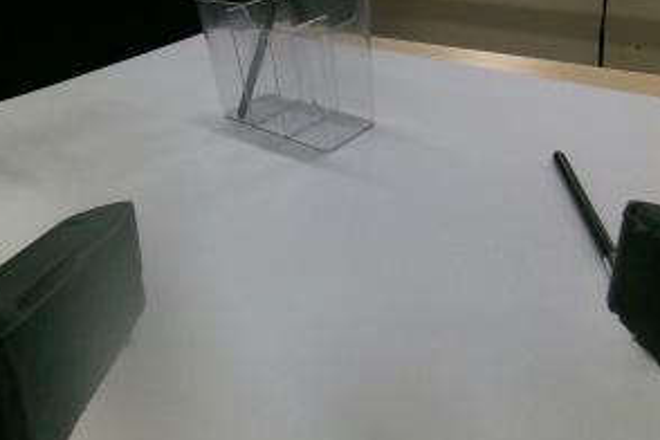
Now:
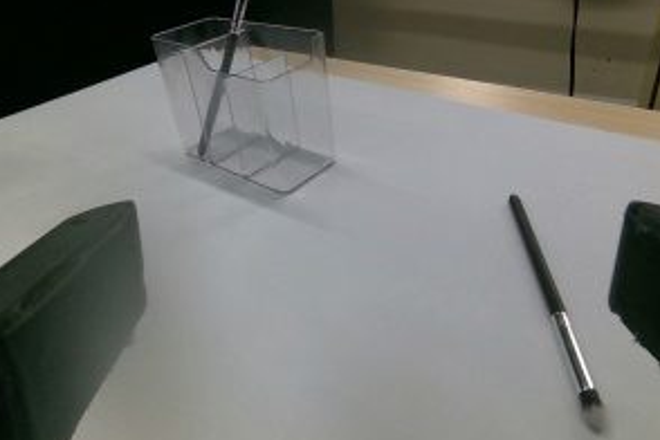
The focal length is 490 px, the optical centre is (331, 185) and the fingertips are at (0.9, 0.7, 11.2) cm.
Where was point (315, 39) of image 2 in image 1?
out of view
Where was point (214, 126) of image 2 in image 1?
[255, 88]
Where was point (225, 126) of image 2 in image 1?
[265, 92]
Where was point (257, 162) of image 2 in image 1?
[297, 124]
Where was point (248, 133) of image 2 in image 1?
[287, 99]
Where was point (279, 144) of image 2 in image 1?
[320, 107]
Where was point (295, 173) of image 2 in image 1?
[336, 134]
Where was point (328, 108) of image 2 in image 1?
[370, 71]
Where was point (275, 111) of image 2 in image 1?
[316, 73]
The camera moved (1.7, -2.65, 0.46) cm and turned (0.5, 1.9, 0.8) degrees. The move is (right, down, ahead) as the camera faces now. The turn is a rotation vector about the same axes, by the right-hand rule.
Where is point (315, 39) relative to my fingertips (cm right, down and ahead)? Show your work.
Match in image 1: out of view, so can't triangulate
Depth ≈ 32.4 cm
Right of the camera = (x − centre x) × depth ÷ focal length = (315 − 331) × 32.4 ÷ 490 = -1.1 cm
Down from the camera = (y − centre y) × depth ÷ focal length = (39 − 185) × 32.4 ÷ 490 = -9.7 cm
Offset = (right, down, depth) − fingertips = (-1.1, -9.7, 32.4) − (0.9, 0.7, 11.2) = (-2.0, -10.4, 21.2) cm
Between the fingers? no
